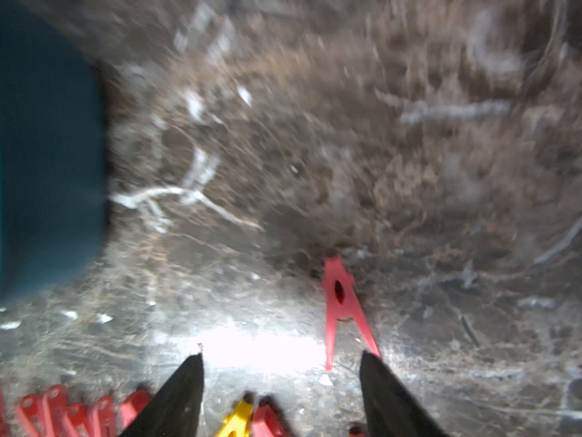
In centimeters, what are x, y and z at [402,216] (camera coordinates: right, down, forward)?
(5.8, -0.1, 13.1)

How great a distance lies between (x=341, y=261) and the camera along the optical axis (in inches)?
5.37

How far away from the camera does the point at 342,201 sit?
13.5 cm

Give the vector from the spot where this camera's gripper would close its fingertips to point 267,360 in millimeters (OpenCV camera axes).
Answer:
(-10, 27, 52)

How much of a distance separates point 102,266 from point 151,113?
0.327ft

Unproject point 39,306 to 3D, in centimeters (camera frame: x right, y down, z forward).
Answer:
(-18.3, 5.9, 16.6)

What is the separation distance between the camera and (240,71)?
0.14m

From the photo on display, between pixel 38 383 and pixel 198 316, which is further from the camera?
pixel 38 383

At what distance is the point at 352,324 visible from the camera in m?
0.14

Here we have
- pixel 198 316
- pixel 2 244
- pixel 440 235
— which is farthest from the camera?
pixel 198 316

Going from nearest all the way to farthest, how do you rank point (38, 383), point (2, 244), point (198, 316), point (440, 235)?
point (2, 244) → point (440, 235) → point (198, 316) → point (38, 383)

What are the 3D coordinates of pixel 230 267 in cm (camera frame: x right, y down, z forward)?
(-3.7, 2.8, 14.6)

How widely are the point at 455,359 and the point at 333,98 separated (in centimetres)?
14.4

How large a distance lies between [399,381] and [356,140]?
0.12 meters

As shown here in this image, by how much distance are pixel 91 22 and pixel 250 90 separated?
0.11 m

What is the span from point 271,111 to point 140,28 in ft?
0.31

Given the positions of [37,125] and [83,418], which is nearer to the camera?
[37,125]

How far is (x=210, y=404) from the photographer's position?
15.3 centimetres

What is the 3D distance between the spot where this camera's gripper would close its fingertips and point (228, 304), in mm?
63

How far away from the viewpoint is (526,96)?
0.12 m

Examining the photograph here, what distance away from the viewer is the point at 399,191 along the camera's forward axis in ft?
0.43

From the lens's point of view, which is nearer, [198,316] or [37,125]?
[37,125]

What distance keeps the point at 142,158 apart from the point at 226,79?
0.226 ft

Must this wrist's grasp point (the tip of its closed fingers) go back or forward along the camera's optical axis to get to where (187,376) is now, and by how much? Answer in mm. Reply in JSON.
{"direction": "back", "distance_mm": 17}

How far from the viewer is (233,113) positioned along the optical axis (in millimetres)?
140

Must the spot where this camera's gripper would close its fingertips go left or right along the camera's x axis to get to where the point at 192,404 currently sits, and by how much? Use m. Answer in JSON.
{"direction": "left", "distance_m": 0.029}

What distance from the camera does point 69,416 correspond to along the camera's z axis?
0.16 meters
